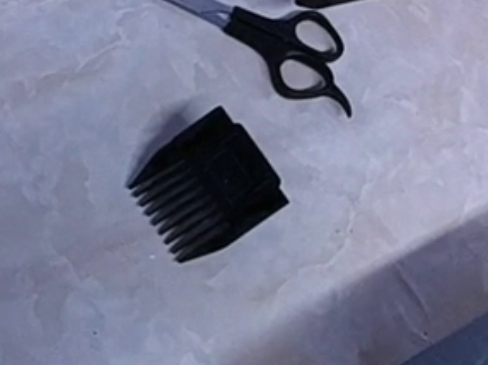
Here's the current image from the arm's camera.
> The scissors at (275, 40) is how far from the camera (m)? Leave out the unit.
0.289
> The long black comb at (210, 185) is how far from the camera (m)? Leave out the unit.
0.253
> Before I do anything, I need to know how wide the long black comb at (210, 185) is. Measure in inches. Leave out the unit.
2.1
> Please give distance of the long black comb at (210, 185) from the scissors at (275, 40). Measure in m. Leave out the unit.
0.088
